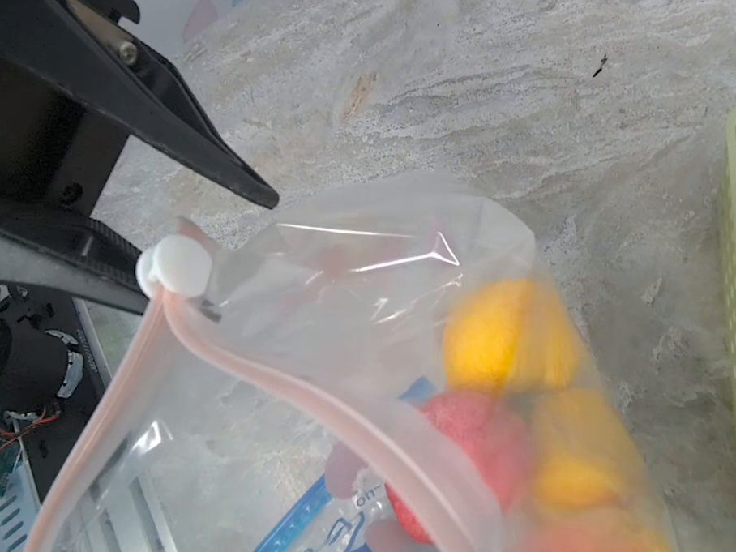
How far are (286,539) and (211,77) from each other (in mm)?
429

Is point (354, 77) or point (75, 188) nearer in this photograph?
point (75, 188)

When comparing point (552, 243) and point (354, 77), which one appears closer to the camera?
point (552, 243)

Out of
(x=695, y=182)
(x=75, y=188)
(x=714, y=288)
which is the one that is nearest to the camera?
(x=75, y=188)

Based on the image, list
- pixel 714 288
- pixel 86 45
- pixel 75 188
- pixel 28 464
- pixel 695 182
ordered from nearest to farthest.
pixel 86 45 → pixel 75 188 → pixel 714 288 → pixel 695 182 → pixel 28 464

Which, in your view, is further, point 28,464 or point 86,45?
point 28,464

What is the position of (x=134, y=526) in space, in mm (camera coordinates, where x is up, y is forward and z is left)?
(-175, 458, 166)

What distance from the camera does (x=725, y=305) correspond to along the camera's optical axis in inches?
13.20

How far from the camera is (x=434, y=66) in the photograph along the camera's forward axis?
1.661 ft

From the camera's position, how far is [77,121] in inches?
7.89

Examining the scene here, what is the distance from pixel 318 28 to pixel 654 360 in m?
0.444

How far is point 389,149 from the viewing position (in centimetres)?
49.3

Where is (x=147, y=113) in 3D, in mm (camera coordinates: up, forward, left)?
(38, 154, 53)

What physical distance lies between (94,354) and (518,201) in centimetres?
38.0

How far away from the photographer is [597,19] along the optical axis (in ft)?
1.501

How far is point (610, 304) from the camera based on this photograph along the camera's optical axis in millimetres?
369

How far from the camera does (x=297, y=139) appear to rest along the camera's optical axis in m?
0.536

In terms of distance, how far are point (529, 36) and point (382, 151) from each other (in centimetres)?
16.7

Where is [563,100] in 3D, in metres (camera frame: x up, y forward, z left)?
(0.141, 0.443, -0.168)

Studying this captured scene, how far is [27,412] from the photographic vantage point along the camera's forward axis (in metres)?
0.510

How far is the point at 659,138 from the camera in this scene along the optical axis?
398 millimetres

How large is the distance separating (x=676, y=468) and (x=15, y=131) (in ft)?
1.182

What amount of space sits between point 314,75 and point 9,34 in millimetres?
425
